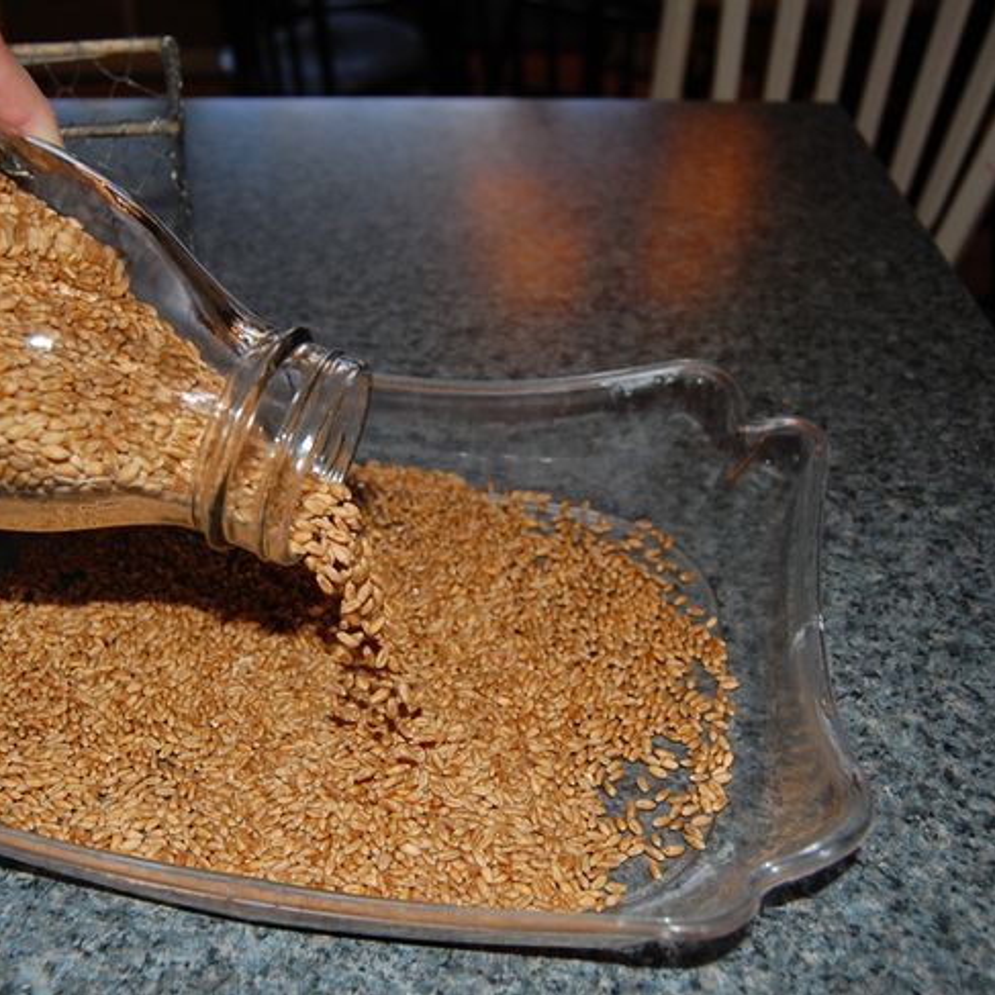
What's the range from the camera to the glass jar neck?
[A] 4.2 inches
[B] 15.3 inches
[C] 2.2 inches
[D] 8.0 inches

[B] 15.3 inches

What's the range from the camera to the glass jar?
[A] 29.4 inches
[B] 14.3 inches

[B] 14.3 inches

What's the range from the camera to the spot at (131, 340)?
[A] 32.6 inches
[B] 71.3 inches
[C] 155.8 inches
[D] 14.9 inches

[D] 14.9 inches

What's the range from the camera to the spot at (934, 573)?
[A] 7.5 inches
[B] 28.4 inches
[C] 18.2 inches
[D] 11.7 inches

[C] 18.2 inches

